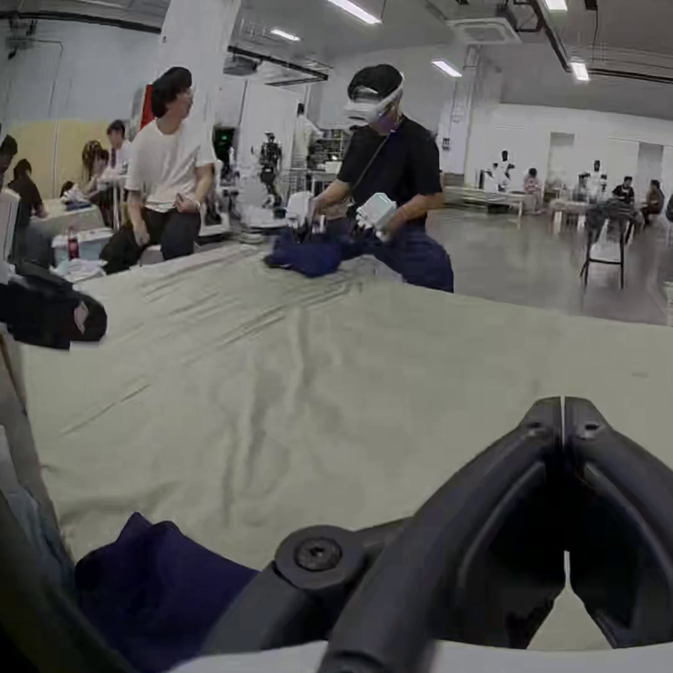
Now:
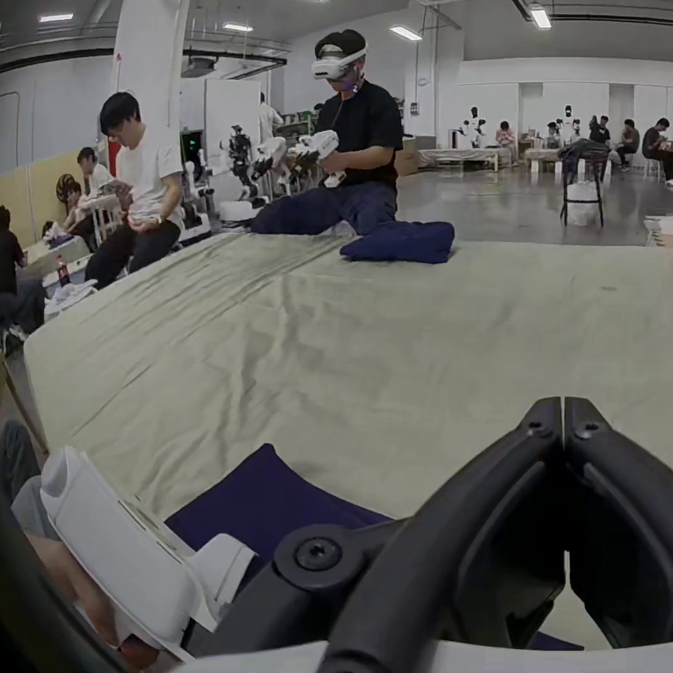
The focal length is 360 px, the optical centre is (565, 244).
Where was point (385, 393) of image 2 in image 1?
[406, 471]
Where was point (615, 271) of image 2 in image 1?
[643, 353]
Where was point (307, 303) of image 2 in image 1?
[325, 346]
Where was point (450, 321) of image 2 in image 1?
[475, 395]
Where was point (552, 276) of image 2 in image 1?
[580, 354]
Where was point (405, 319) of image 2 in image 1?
[428, 386]
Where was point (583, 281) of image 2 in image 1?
[612, 363]
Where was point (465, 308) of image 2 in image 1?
[491, 381]
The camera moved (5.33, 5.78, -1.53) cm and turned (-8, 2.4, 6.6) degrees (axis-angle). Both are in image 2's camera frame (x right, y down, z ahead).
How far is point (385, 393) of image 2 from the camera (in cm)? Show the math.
Same point in image 1: (406, 471)
Lens distortion: too large to triangulate
Depth ~ 41.6 cm
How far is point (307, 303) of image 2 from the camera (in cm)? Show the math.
Same point in image 1: (325, 346)
Lens distortion: too large to triangulate
Depth ~ 62.7 cm
